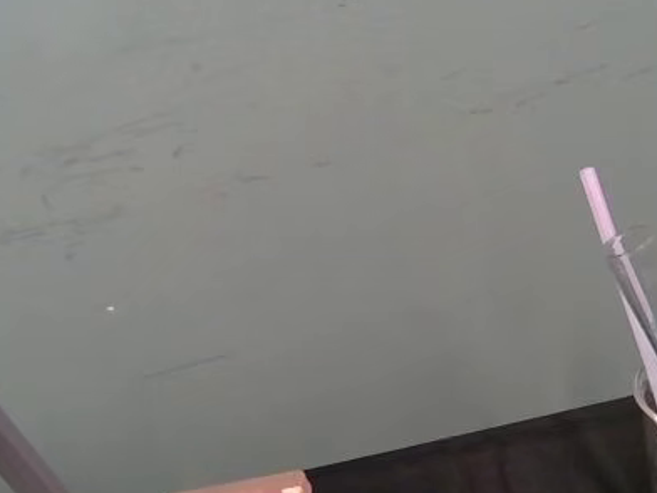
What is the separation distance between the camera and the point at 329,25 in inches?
24.31

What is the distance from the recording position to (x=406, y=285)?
2.270 feet

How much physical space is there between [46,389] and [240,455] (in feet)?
0.763

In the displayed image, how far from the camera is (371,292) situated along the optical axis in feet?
2.277

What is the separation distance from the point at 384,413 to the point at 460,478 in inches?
14.04

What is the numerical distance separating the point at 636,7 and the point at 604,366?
0.366m

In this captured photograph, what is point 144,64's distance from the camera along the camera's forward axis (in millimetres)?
629

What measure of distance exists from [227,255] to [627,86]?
42.1cm

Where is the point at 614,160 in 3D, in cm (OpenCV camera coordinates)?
(28.0, -8.4, 65.2)

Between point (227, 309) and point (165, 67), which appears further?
point (227, 309)

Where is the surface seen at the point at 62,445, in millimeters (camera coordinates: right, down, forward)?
(-313, 234, 759)

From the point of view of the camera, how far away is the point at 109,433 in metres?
0.754

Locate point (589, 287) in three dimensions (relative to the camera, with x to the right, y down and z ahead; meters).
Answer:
(0.276, 0.044, 0.692)

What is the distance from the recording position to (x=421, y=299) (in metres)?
0.697

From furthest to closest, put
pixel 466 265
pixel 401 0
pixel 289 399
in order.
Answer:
pixel 289 399
pixel 466 265
pixel 401 0

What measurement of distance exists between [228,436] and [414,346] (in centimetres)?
24.2

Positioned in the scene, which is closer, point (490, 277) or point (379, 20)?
point (379, 20)

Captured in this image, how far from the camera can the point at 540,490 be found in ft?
1.180

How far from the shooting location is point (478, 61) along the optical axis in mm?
626

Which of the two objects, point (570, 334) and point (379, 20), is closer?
point (379, 20)

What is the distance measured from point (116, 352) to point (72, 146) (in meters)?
0.224

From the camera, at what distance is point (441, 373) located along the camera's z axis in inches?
28.49

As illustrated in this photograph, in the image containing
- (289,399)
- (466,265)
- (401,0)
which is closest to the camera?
(401,0)
